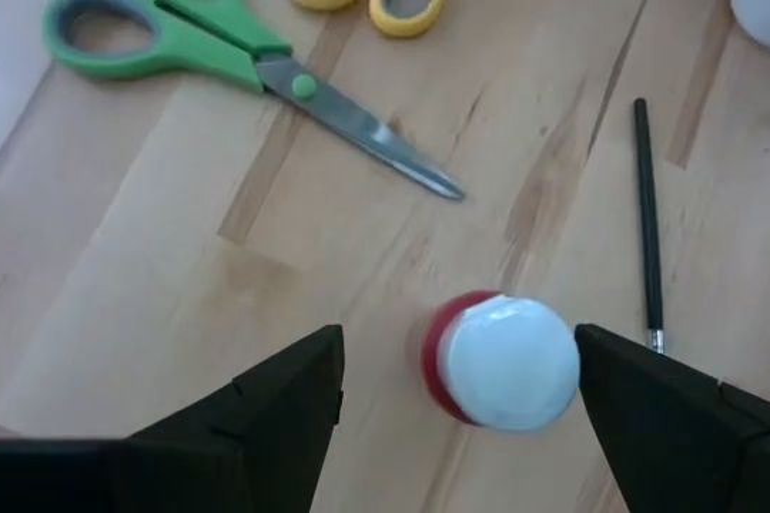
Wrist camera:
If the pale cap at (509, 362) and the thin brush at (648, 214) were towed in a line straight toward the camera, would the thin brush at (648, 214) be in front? no
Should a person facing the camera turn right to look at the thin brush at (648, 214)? no
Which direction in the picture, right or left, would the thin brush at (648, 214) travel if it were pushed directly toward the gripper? left
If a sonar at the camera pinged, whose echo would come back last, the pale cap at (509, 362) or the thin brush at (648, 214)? the thin brush
